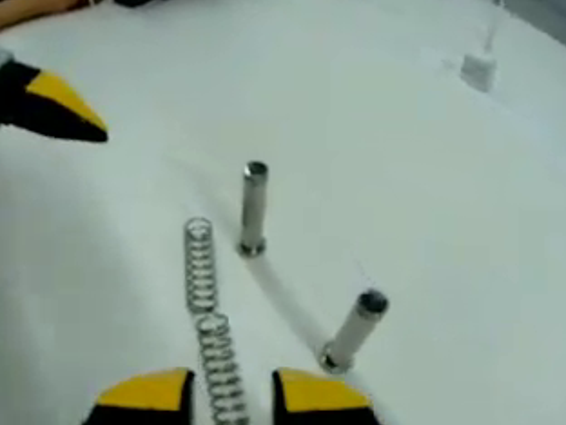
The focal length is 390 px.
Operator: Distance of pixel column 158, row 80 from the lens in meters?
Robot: 0.32 meters.
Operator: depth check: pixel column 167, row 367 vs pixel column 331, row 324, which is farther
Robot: Pixel column 331, row 324.
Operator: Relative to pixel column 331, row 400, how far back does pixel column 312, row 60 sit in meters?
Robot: 0.29 meters.
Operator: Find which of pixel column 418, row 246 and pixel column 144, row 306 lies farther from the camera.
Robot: Pixel column 418, row 246.
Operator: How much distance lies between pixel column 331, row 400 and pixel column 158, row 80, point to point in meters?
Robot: 0.32 meters.
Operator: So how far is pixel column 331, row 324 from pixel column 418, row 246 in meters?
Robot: 0.08 meters.
